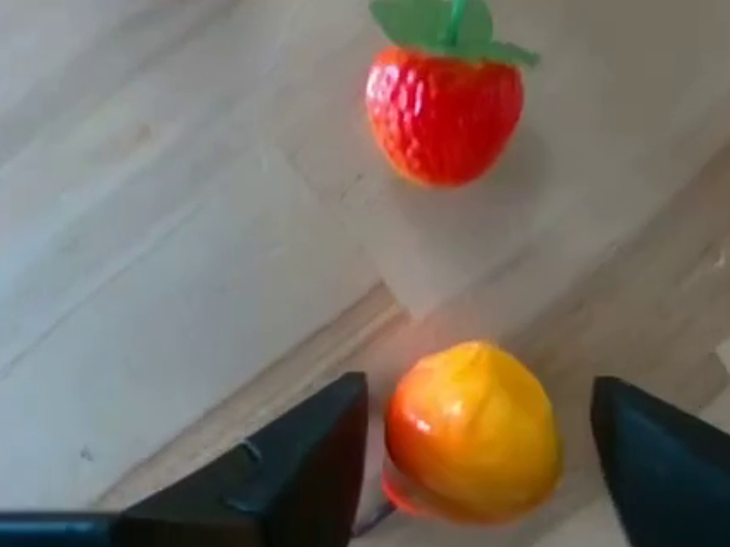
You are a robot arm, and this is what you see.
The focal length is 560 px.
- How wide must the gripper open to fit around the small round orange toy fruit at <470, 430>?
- ~2.9 cm
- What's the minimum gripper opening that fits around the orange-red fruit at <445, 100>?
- ~2.4 cm
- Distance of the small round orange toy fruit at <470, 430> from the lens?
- ~8.8 cm
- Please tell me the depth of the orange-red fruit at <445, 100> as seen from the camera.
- ~8.6 cm
